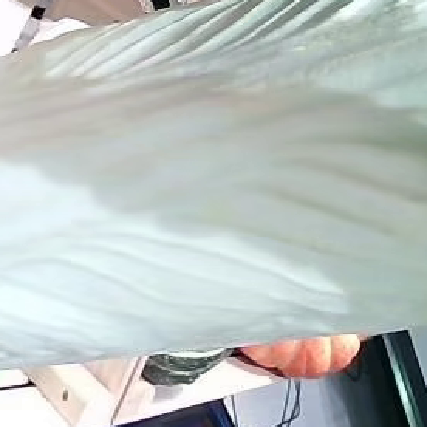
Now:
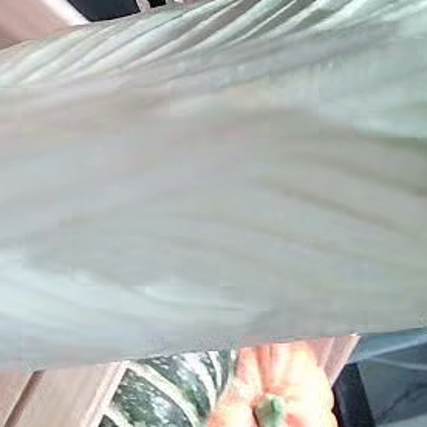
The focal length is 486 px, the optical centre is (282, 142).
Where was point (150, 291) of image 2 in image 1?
moved
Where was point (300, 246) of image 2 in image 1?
moved
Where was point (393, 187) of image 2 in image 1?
moved
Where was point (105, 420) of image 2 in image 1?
hidden
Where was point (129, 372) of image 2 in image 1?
hidden
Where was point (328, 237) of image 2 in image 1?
moved
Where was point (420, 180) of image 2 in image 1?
moved
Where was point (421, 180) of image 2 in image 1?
moved
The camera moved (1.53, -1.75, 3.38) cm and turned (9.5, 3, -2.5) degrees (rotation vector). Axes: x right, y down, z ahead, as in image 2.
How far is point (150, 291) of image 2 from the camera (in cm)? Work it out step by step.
In image 1: it moved, so can't triangulate
Depth by eye ≈ 9.6 cm
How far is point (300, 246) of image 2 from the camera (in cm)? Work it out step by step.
In image 1: it moved, so can't triangulate
Depth by eye ≈ 8.9 cm
